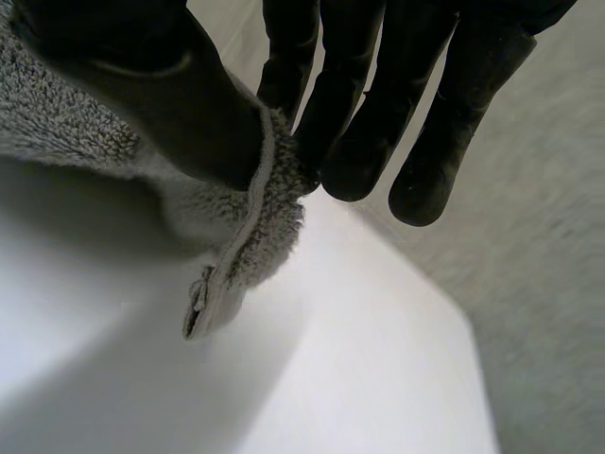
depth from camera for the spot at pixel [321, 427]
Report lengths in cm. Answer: Its depth is about 24.9cm.
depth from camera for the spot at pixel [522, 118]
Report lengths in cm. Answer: Its depth is about 56.1cm.
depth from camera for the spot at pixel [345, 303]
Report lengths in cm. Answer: Its depth is about 39.6cm.
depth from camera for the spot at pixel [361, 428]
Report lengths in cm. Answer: Its depth is about 27.4cm.
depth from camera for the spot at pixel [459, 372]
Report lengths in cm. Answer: Its depth is about 47.0cm.
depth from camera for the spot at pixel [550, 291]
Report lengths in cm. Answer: Its depth is about 61.2cm.
